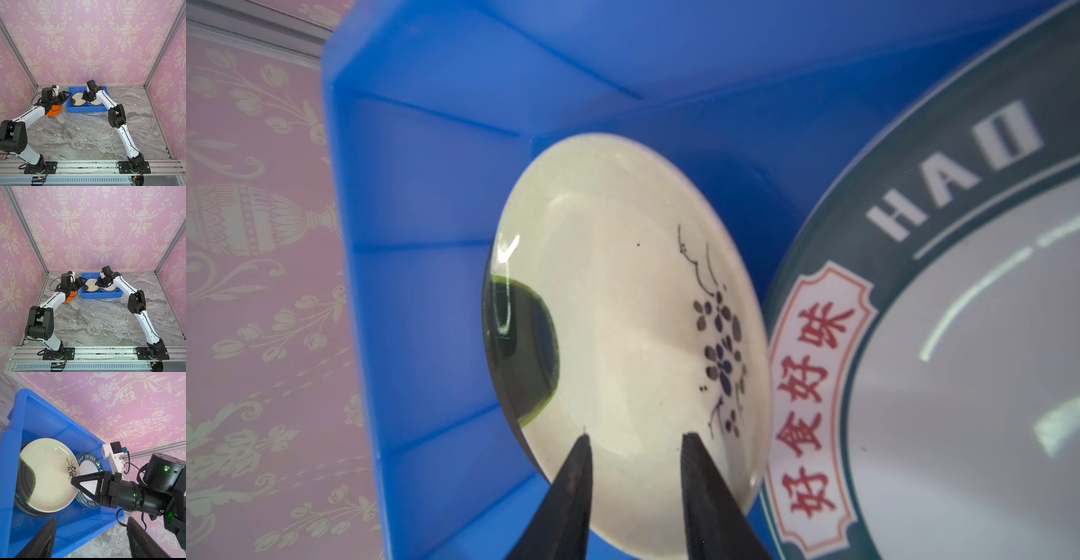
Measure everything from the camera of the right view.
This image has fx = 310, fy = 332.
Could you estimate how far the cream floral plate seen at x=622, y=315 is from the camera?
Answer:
Roughly 5 inches.
